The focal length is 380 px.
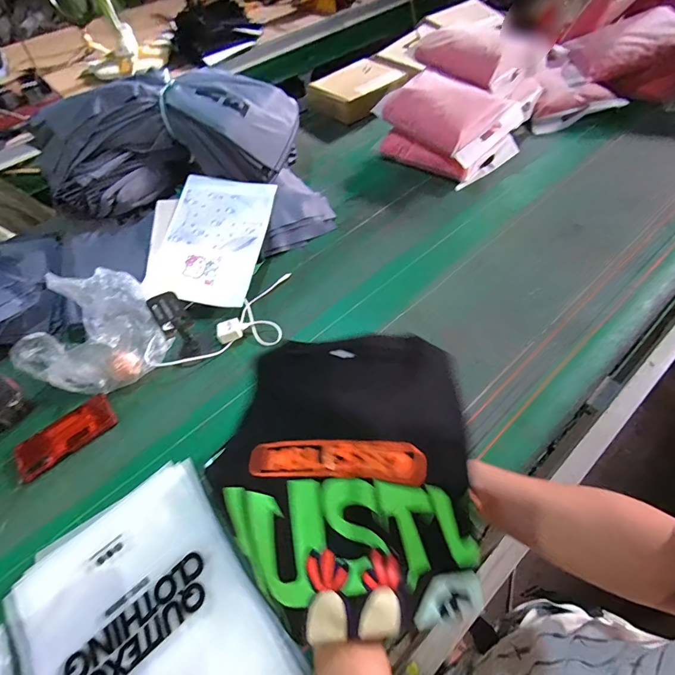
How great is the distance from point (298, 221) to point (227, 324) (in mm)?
326

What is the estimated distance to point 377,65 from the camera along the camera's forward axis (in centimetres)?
137.5

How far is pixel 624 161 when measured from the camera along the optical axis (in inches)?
43.03

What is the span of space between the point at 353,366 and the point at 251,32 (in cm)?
217.1

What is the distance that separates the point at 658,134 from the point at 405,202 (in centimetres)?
73.6

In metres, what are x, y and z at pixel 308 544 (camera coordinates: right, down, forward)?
(-0.024, 0.168, 0.309)

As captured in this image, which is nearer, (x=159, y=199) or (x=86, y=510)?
(x=86, y=510)

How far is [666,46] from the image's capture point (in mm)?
1044

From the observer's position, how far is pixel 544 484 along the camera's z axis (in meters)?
0.425

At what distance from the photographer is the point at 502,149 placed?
43.86 inches

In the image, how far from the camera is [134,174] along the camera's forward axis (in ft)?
2.987

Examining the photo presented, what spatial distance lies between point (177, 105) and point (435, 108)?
633 millimetres

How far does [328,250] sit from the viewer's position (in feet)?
3.090

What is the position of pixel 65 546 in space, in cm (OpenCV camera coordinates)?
(-41.1, 31.6, 57.5)

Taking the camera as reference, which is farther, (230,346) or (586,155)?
(586,155)

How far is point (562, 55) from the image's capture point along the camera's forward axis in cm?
123.7

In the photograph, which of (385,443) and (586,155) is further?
(586,155)

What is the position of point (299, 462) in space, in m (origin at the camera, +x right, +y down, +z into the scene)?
(-0.033, 0.106, 0.324)

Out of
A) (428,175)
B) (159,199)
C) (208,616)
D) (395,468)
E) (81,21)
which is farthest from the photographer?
(81,21)

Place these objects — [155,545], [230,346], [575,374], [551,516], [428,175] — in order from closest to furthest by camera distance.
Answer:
[551,516], [155,545], [575,374], [230,346], [428,175]

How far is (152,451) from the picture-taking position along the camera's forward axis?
2.153ft

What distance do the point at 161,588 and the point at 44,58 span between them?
2655 millimetres

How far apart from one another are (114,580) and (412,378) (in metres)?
0.523
